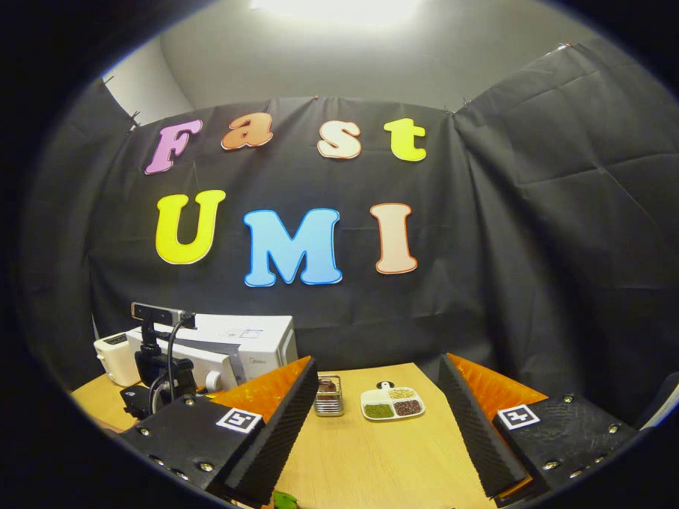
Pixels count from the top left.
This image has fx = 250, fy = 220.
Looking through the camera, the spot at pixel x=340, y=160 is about 90.5 centimetres away.
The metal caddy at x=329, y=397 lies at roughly 46.9 centimetres from the camera.
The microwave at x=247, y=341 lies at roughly 46.6 centimetres from the camera.
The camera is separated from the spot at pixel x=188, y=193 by 81.6 centimetres.
